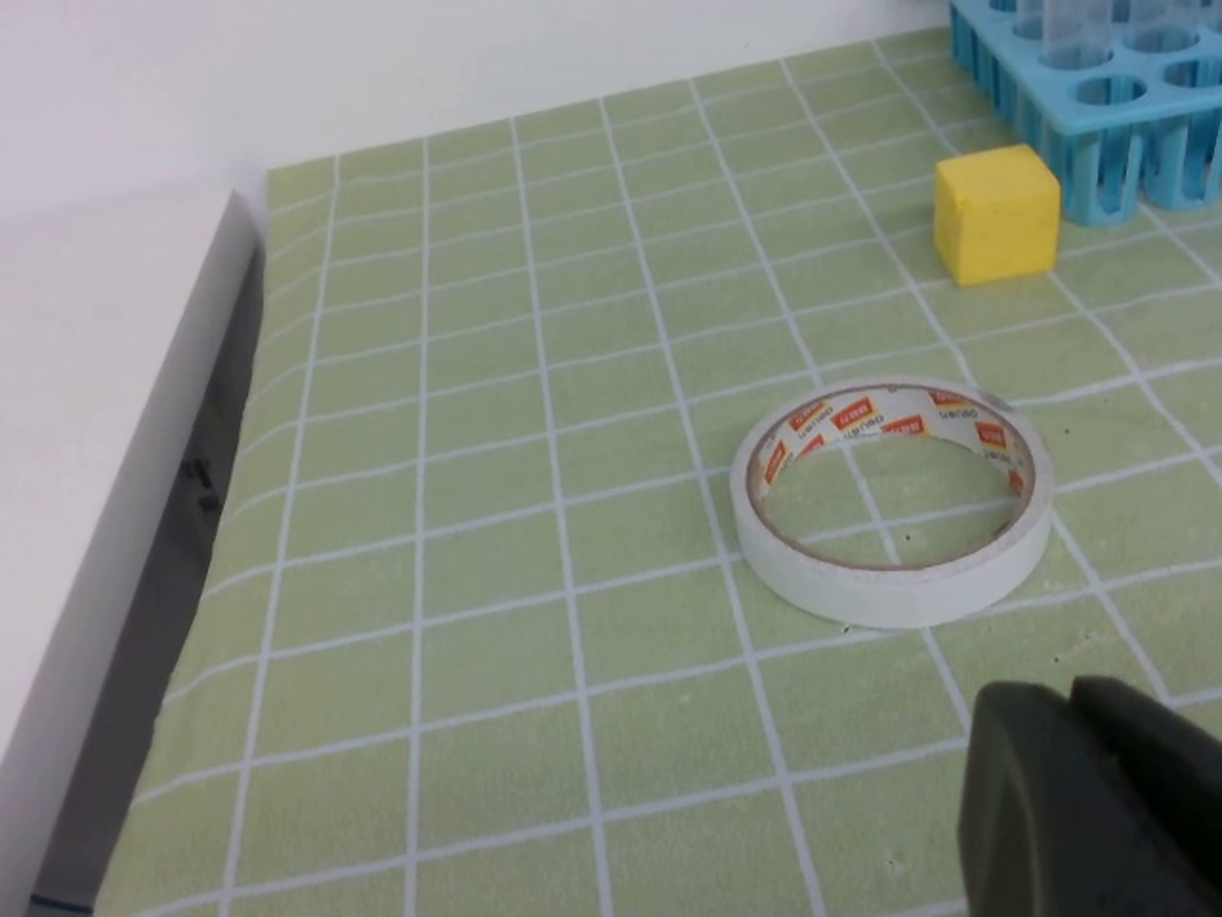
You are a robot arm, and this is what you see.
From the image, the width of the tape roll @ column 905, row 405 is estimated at 93 mm.
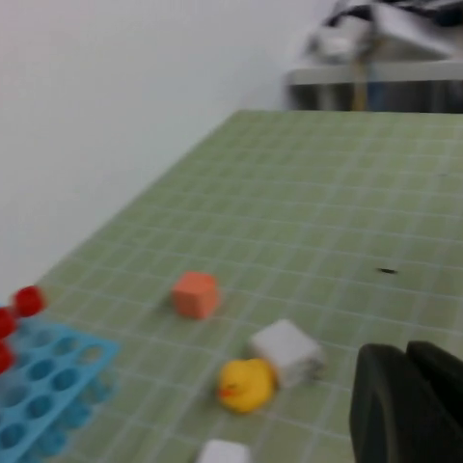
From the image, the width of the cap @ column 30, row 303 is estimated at 29 mm.
